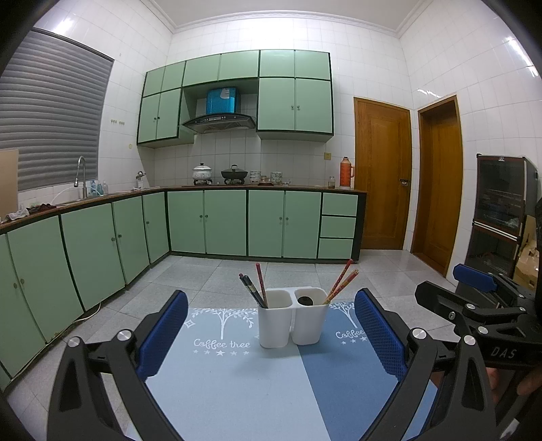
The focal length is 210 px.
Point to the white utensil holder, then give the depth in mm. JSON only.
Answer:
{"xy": [292, 317], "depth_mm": 401}

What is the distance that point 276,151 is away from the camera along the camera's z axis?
2375 mm

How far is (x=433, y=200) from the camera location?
6.897 ft

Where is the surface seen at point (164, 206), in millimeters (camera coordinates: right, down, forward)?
(-1167, -268, 2068)

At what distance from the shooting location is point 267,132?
6.446ft

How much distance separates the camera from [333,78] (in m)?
2.055

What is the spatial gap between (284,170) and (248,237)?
0.936m

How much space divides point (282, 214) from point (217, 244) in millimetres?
748

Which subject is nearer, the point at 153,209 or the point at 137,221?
the point at 137,221

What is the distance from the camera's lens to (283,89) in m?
1.785

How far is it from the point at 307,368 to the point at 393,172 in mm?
2713

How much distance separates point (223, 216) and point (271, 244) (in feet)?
1.843

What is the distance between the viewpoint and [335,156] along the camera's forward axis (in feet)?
7.679

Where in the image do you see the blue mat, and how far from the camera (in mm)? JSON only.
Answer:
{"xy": [236, 389], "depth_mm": 296}

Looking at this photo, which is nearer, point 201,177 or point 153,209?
point 153,209

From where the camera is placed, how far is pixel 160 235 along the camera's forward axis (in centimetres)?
199.9

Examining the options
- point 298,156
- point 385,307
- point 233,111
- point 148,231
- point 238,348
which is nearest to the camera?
point 238,348

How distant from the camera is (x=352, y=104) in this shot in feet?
7.017

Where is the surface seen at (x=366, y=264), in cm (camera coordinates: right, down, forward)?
(105.7, 37.4, 210.1)
